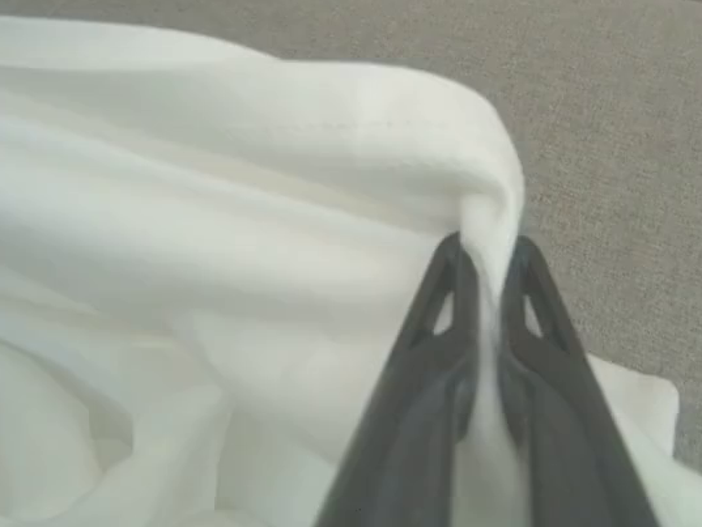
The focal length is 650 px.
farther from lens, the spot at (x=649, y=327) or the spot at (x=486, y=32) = spot at (x=486, y=32)
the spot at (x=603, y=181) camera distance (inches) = 10
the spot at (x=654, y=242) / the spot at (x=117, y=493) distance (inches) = 8
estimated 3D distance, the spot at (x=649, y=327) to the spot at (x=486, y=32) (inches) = 7
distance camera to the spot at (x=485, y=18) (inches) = 13
